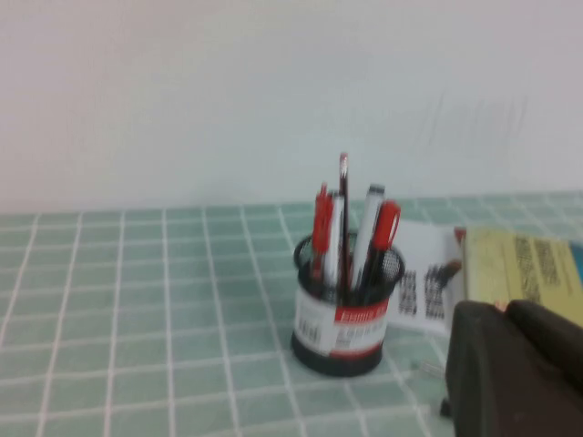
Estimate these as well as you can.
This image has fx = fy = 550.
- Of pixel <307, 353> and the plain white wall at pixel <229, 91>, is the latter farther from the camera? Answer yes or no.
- Yes
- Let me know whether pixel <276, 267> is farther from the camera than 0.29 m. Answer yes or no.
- Yes
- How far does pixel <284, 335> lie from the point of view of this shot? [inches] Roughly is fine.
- Estimated at 20 in.
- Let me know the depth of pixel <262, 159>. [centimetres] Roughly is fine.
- Roughly 68 cm.
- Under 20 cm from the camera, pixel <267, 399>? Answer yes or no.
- No
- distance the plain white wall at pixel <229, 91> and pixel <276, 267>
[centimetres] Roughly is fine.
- Close to 21 cm.
